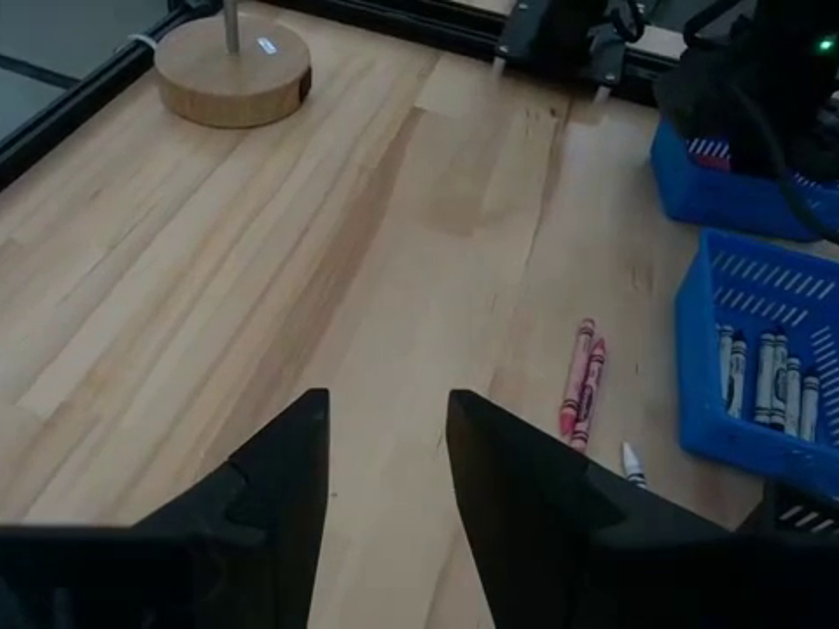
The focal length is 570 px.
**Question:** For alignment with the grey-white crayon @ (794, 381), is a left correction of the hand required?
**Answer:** no

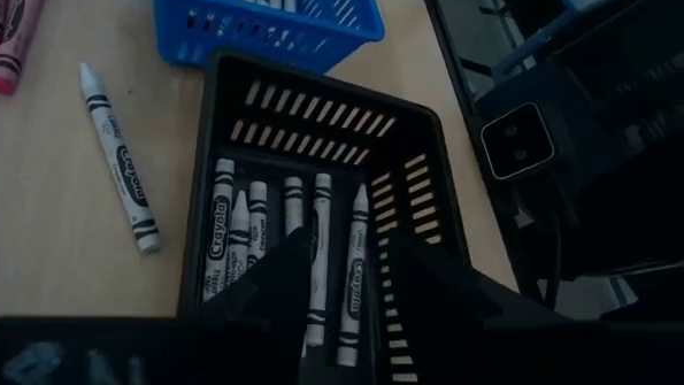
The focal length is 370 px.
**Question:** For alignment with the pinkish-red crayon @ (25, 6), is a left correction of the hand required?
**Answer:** yes

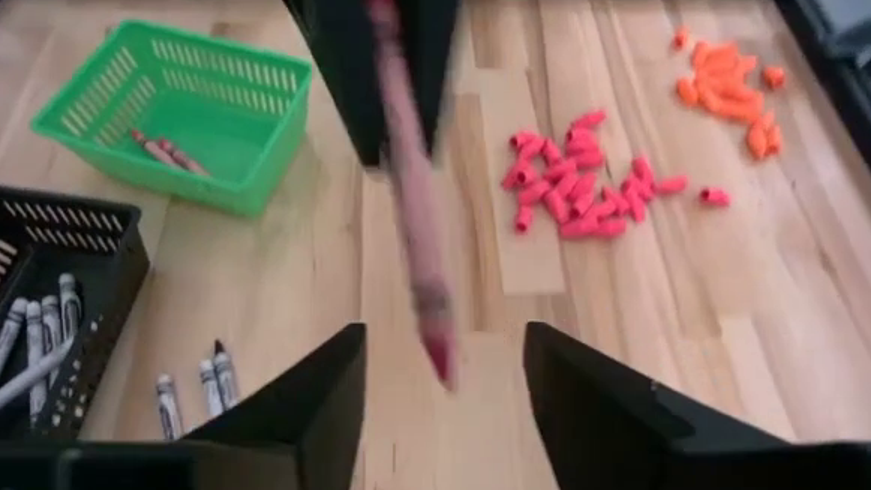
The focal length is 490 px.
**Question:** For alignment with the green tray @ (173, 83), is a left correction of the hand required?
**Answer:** yes

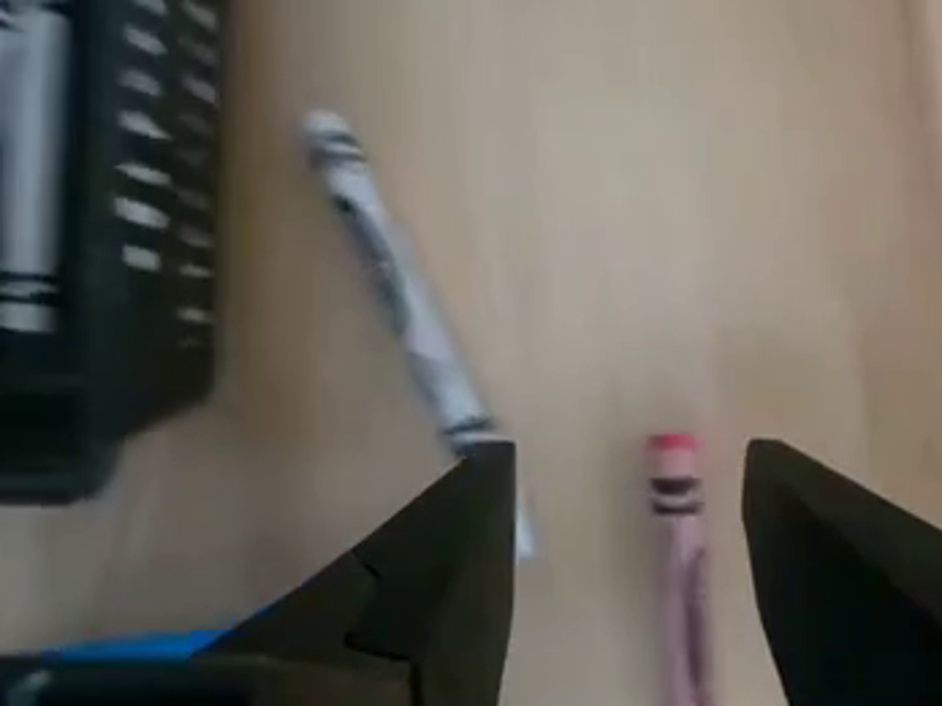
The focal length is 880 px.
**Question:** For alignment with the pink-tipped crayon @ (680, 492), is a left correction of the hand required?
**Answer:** no

